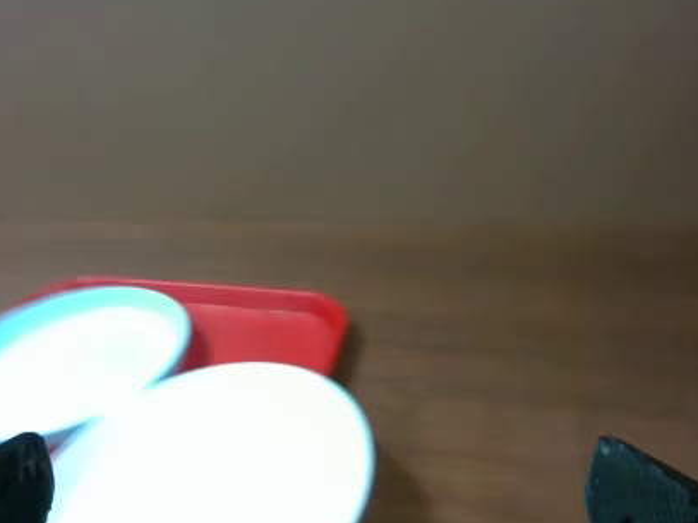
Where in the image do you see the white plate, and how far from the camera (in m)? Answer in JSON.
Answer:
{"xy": [204, 463], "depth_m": 0.321}

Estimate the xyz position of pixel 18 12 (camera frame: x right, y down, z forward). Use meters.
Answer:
(-0.365, -0.275, 0.588)

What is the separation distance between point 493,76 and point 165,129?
1.177 ft

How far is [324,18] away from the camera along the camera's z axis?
1.766 feet

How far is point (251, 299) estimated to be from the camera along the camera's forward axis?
0.474 metres

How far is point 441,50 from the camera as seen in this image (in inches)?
21.07

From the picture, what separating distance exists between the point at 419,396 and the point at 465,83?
0.323m

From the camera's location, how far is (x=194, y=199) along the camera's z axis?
0.661 m

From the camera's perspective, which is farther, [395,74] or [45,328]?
[395,74]

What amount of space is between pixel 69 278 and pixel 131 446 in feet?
0.924

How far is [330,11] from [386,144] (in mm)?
143

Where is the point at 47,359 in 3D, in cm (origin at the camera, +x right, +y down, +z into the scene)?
(-23.6, 7.7, 42.1)

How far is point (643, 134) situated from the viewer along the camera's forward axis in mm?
540

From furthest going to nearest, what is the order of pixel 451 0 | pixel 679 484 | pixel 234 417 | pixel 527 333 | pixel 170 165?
pixel 170 165 → pixel 451 0 → pixel 527 333 → pixel 234 417 → pixel 679 484

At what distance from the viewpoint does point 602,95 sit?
1.737 ft

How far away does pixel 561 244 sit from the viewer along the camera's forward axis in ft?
1.797

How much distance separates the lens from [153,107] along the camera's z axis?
61.4 cm
